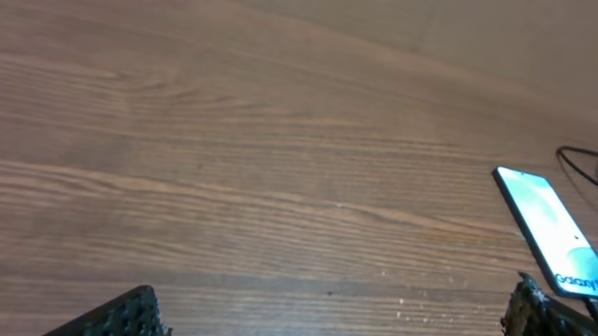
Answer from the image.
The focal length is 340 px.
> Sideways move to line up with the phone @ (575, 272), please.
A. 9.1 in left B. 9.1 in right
B
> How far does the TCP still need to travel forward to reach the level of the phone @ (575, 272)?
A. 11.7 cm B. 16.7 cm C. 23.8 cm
B
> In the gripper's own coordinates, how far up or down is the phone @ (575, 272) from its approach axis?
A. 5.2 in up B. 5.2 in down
B
